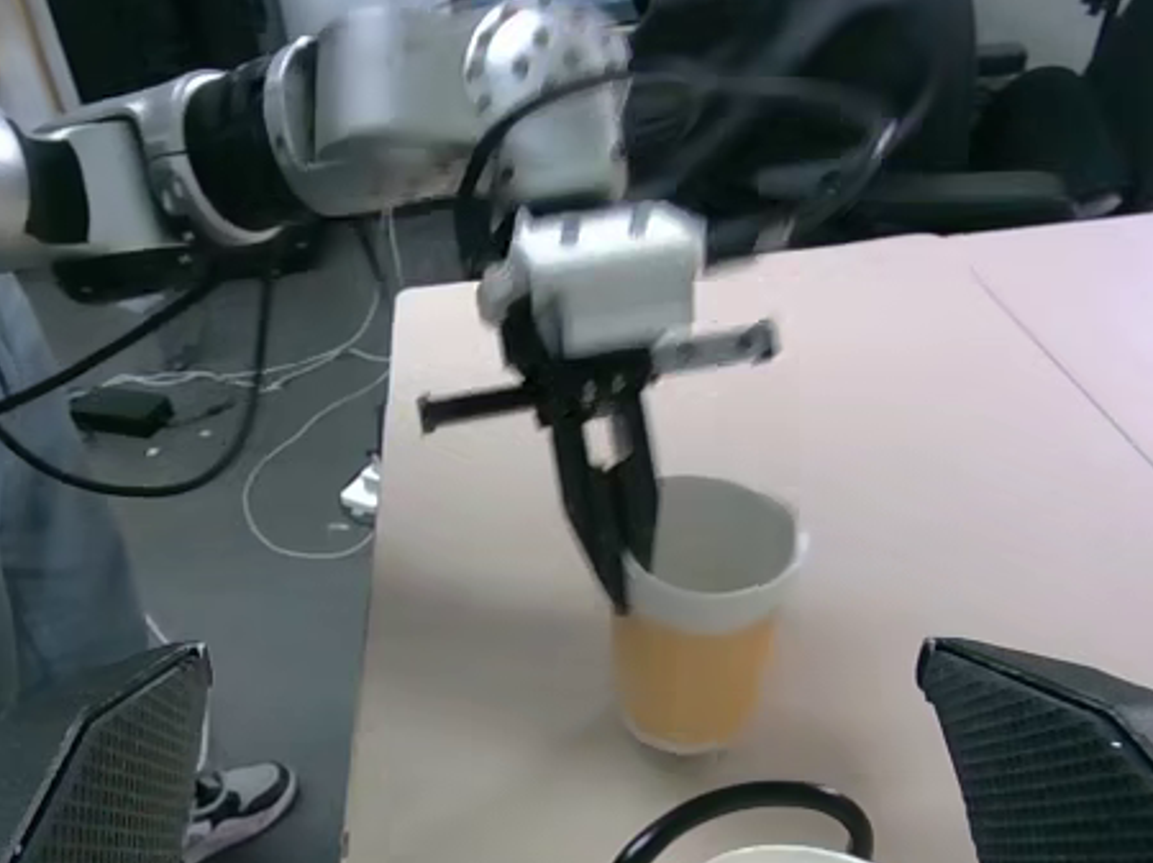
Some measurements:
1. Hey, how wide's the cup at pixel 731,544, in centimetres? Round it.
5 cm
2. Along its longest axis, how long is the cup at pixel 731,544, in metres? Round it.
0.10 m
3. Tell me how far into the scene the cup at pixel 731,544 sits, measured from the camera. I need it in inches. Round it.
15 in
